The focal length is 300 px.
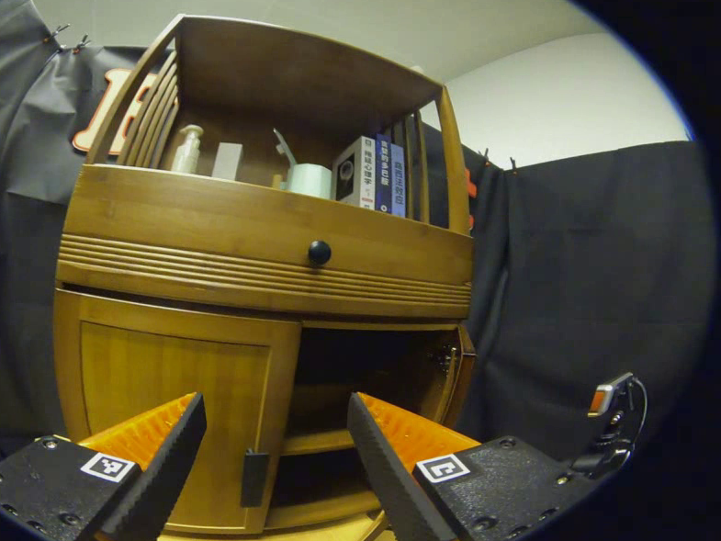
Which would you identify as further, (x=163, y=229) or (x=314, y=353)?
(x=314, y=353)

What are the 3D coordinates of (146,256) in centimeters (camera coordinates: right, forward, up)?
(-19.7, 22.0, 1.4)

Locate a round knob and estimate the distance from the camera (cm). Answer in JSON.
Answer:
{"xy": [319, 252], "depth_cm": 29.8}

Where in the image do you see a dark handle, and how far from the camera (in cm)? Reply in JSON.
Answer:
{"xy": [253, 478], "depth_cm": 28.3}

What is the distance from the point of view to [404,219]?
369 millimetres

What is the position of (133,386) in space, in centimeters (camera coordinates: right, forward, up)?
(-22.4, 21.5, -14.4)

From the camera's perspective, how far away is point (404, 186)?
2.006 ft

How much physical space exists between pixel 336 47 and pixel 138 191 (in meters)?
0.462

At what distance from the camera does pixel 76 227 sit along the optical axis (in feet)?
0.588

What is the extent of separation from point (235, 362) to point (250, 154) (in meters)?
0.539

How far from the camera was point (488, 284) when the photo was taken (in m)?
0.973

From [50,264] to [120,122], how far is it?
16.04 inches

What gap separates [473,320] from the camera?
3.133 feet

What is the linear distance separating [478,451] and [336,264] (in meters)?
0.260

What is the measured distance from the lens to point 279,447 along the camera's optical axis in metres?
0.301

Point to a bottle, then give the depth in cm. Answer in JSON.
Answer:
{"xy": [186, 151], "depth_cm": 41.4}

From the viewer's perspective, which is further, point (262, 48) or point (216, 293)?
point (262, 48)

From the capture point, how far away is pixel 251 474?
28.1 cm

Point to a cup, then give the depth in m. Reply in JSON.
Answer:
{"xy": [309, 179], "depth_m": 0.454}

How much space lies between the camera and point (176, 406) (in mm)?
107

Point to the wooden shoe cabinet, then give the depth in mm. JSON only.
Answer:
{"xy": [262, 231], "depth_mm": 281}

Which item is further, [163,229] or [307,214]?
[307,214]
